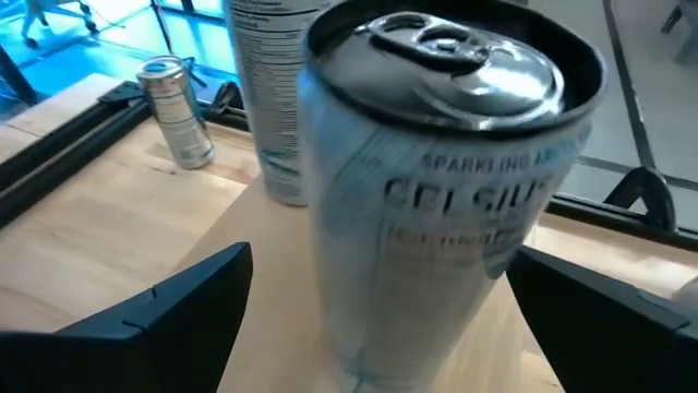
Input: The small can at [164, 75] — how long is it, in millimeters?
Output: 139 mm
